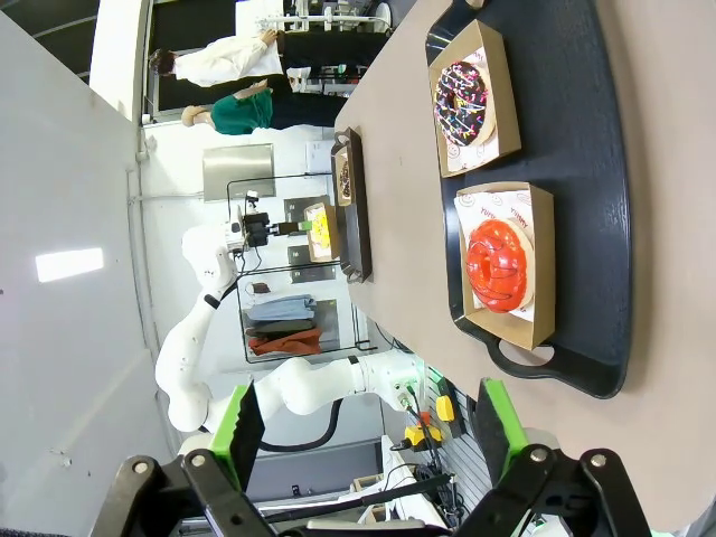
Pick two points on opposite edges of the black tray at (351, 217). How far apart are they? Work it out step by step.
True span ≈ 39.5 cm
Edges: (344, 131), (357, 282)
Apparent span = √((357 − 344)² + (282 − 131)²) = 152 px
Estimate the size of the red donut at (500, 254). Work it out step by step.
True span ≈ 8.6 cm
Edges: (500, 220), (500, 312)
Apparent span = 312 − 220 = 92 px
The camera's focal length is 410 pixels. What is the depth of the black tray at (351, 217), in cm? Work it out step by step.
Distance from the camera = focal length × true span / apparent span = 410 × 39.5 / 152 = 106.5 cm
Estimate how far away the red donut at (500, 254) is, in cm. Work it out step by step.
Distance from the camera = focal length × true span / apparent span = 410 × 8.6 / 92 = 38.3 cm
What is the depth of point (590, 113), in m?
0.26
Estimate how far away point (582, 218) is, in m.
0.29
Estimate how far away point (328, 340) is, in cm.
441.8
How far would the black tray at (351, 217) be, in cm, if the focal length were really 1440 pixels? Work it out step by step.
Distance from the camera = focal length × true span / apparent span = 1440 × 39.5 / 152 = 374.2 cm
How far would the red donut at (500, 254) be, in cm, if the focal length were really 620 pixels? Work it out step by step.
Distance from the camera = focal length × true span / apparent span = 620 × 8.6 / 92 = 58.0 cm
